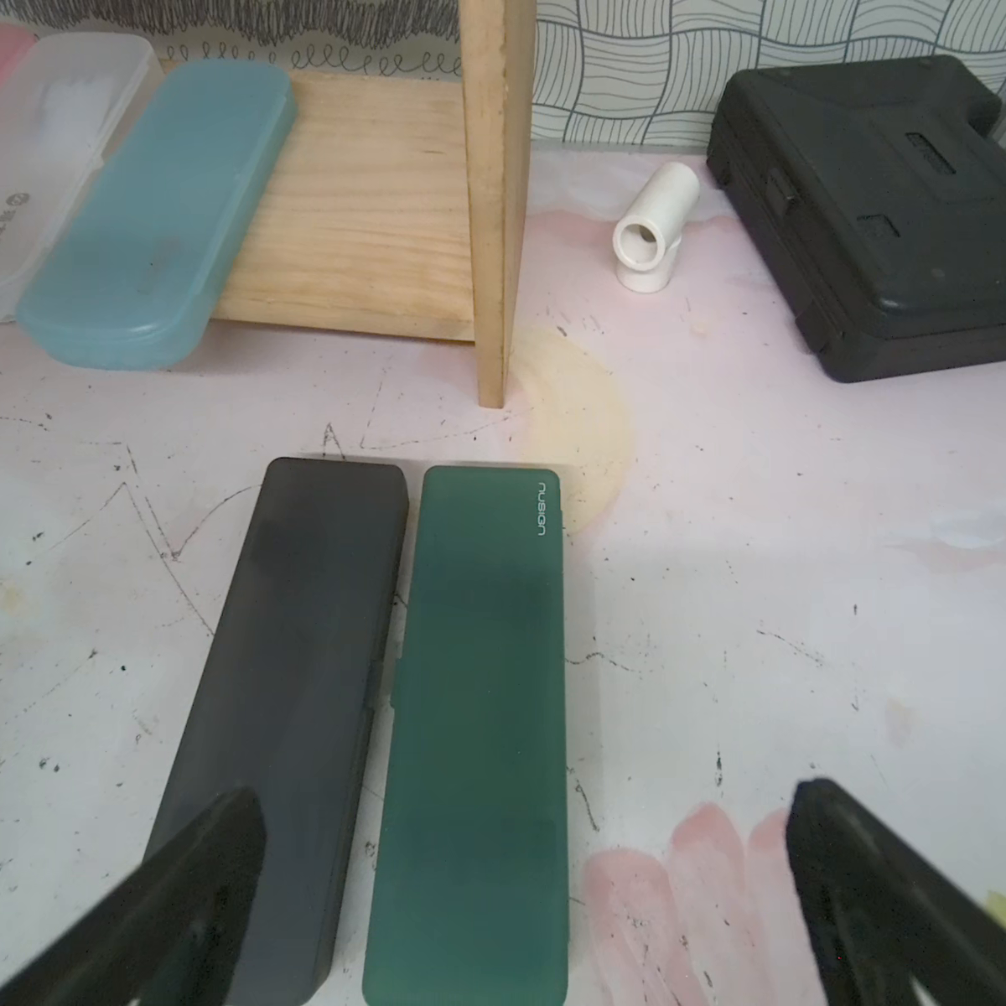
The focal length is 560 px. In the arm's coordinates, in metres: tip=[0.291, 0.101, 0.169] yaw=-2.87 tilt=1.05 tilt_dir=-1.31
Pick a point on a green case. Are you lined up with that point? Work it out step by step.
Green case: pixel (469, 895)
Spot straight below the gripper: (511, 856)
Error right in the picture ~ -0.015 m
Error up in the picture ~ -0.011 m
Picture right, in the arm's axes = (cos(yaw), sin(yaw)) = (cos(-2.87), sin(-2.87)) = (-0.963, -0.268)
Picture up, in the arm's axes = (-sin(yaw), cos(yaw)) = (0.268, -0.963)
Move = error right * picture right + error up * picture up = -0.015 * (-0.963, -0.268) + (-0.011) * (0.268, -0.963) = (0.011, 0.015) m
Target = tip + move = (0.291, 0.101) + (0.011, 0.015) = (0.302, 0.116) m
Distance to move = sqrt(0.011**2 + 0.015**2) = 0.019 m
Lined up (within 0.02 m)? 0.019 < 0.02, so yes
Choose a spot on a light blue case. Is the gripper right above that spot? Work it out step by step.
Light blue case: pixel (122, 295)
Spot straight below the gripper: (511, 856)
Error right in the picture ~ -0.177 m
Error up in the picture ~ 0.192 m
Picture right, in the arm's axes = (cos(yaw), sin(yaw)) = (cos(-2.87), sin(-2.87)) = (-0.963, -0.268)
Picture up, in the arm's axes = (-sin(yaw), cos(yaw)) = (0.268, -0.963)
Move = error right * picture right + error up * picture up = -0.177 * (-0.963, -0.268) + 0.192 * (0.268, -0.963) = (0.222, -0.137) m
Target = tip + move = (0.291, 0.101) + (0.222, -0.137) = (0.513, -0.036) m
Distance to move = sqrt(0.222**2 + (-0.137)**2) = 0.261 m
Lined up (within 0.02 m)? 0.261 >= 0.02, so no
